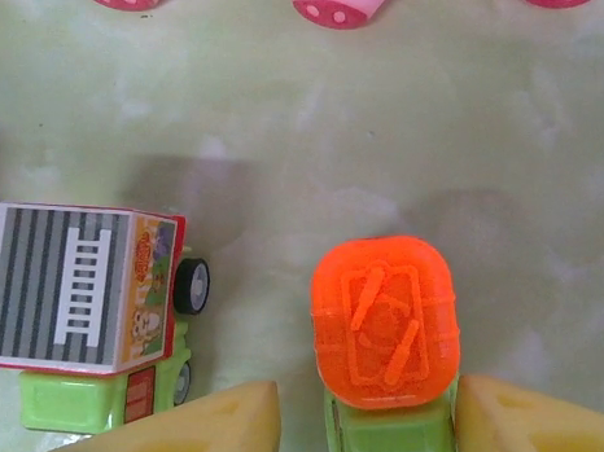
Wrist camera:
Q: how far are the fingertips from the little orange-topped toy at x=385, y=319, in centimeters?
2.0
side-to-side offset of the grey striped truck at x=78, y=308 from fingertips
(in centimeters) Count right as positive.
-5.1
